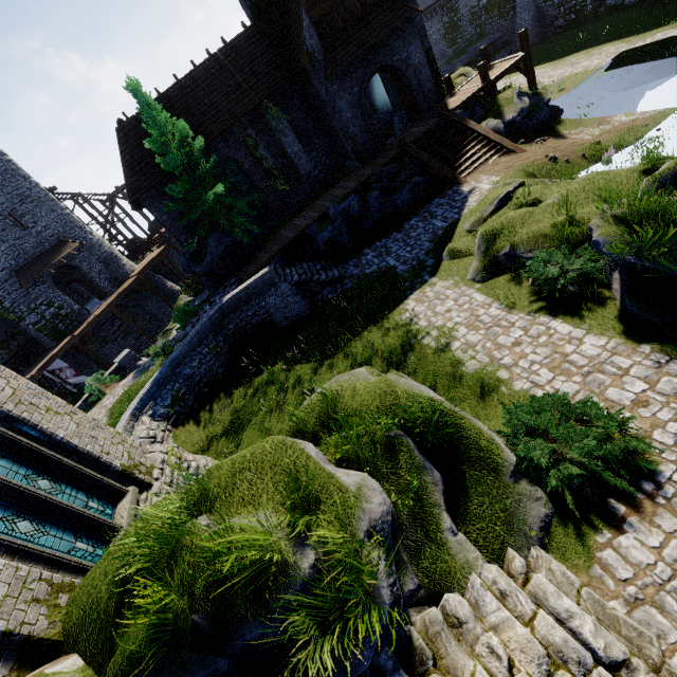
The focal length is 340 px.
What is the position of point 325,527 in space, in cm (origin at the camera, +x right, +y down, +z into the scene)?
(-16, 232, 416)

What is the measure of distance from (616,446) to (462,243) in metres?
9.26

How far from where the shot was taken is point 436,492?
5387mm

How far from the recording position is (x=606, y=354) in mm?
6961

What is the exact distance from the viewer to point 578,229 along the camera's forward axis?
952 cm

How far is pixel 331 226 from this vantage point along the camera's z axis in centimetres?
1764

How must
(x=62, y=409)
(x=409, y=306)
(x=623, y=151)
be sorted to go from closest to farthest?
(x=62, y=409), (x=409, y=306), (x=623, y=151)

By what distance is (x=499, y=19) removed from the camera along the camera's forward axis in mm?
37625

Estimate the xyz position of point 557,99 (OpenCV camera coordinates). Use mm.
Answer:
(13972, -15184, 21547)

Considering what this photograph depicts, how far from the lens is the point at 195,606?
13.0 feet

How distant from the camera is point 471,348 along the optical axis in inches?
360

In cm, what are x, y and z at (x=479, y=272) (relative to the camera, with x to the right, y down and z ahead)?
(459, -215, 1100)

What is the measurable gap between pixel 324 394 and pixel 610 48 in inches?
1306

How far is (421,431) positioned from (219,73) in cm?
2338

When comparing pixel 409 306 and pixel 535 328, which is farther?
pixel 409 306

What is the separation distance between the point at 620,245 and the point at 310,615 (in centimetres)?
832

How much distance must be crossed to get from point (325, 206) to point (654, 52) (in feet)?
69.9

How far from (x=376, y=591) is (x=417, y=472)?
6.06ft

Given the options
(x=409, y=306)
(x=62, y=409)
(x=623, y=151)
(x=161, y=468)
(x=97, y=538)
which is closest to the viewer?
(x=97, y=538)

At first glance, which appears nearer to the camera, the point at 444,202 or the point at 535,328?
the point at 535,328

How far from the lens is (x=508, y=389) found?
7645mm

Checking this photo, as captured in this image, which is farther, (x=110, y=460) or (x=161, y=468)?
(x=161, y=468)

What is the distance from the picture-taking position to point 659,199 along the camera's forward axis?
657 cm
